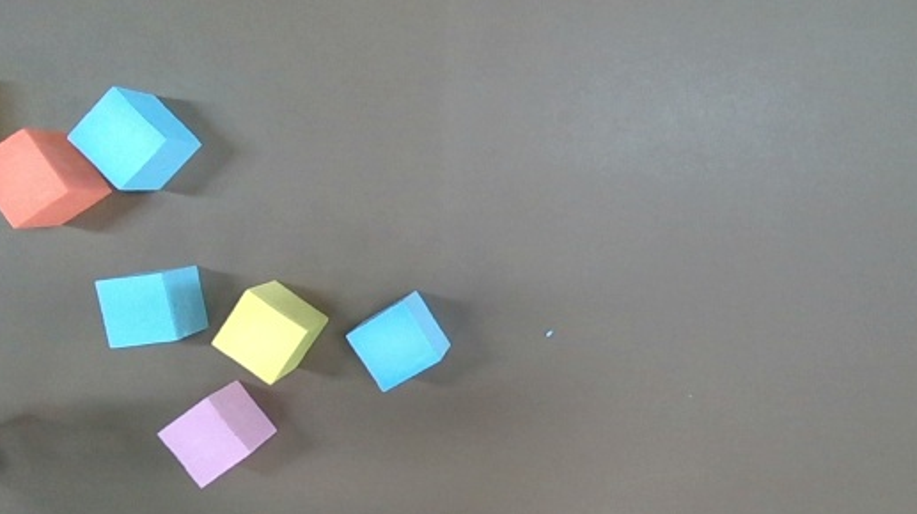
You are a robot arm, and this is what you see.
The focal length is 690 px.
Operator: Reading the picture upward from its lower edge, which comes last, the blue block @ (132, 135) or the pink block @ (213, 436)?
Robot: the blue block
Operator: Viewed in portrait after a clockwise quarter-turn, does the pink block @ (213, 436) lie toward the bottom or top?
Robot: top
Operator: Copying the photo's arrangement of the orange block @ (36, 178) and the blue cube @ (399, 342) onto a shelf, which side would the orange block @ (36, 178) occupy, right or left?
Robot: left
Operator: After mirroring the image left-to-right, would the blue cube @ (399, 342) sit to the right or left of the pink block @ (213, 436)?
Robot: left
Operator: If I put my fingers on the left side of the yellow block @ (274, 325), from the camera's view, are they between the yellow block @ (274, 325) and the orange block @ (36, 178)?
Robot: yes
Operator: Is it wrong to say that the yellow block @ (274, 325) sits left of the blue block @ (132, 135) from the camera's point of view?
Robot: yes
